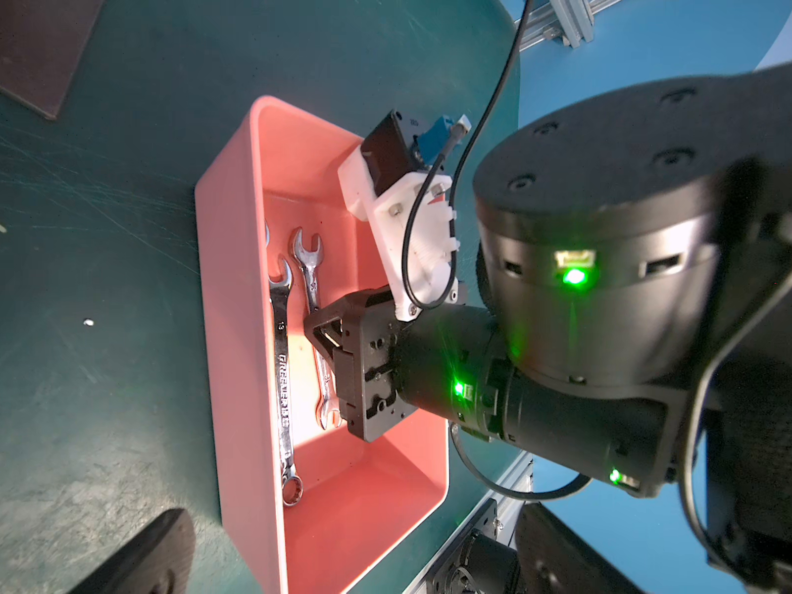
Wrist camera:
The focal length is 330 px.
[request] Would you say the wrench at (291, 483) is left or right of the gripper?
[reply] Left.
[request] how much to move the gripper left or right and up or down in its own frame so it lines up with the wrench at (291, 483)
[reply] Left: 50 millimeters / down: 133 millimeters.
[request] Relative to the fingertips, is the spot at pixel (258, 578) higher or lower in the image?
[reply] Lower.
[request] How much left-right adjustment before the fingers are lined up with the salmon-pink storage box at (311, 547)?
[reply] Left: 30 millimeters.
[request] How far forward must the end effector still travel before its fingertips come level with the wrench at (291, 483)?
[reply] 103 millimeters.
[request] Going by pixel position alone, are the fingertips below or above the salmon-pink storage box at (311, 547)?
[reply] Above.
